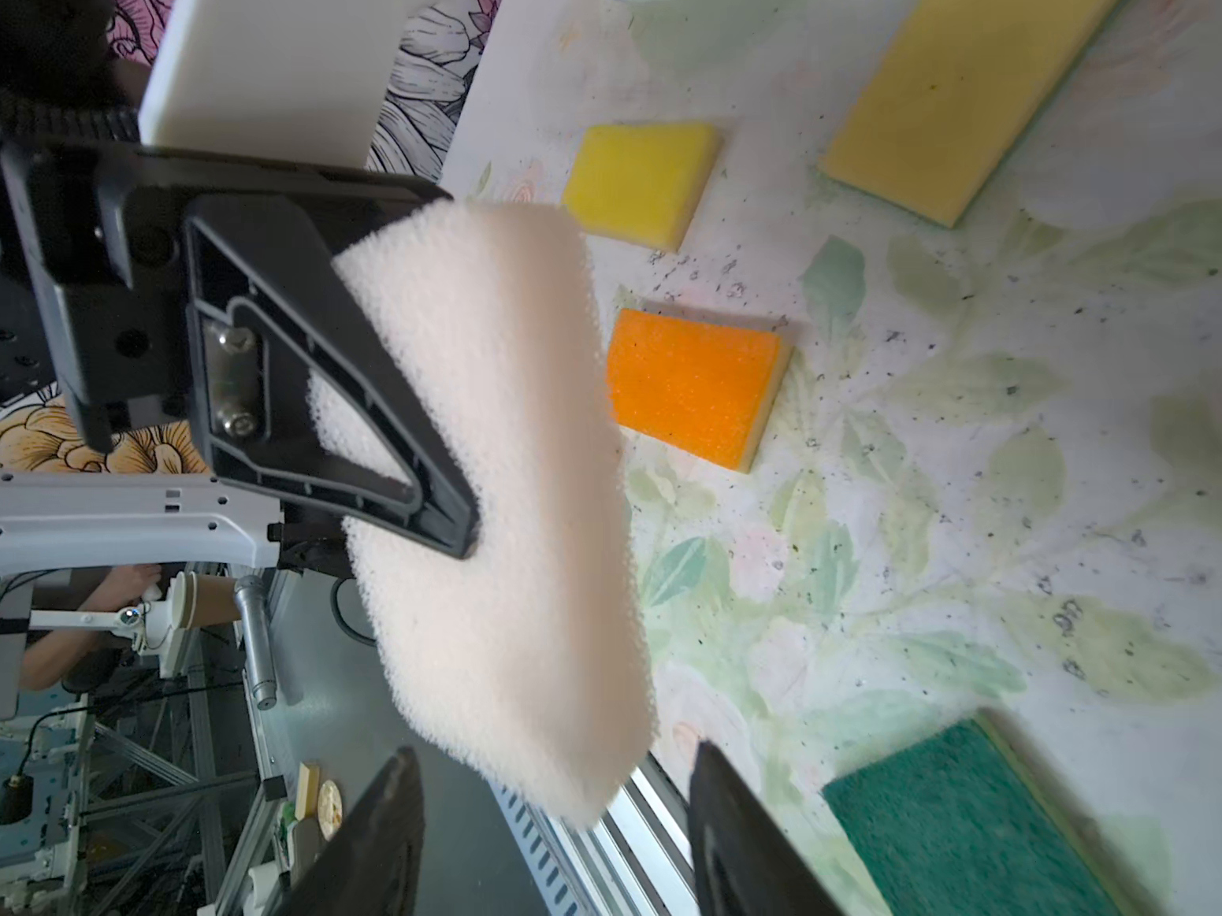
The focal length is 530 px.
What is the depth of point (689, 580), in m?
0.314
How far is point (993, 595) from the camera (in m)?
0.213
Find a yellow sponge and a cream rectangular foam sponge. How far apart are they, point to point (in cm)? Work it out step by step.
Yellow sponge: pixel (640, 172), depth ≈ 35.4 cm
Cream rectangular foam sponge: pixel (514, 651), depth ≈ 10.8 cm
Difference across the image ≈ 23.1 cm
Depth difference = 35.4 − 10.8 = 24.6 cm
Total distance = √(difference across the image² + depth difference²) = √(23.1² + 24.6²) = 33.7 cm
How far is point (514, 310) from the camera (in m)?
0.091
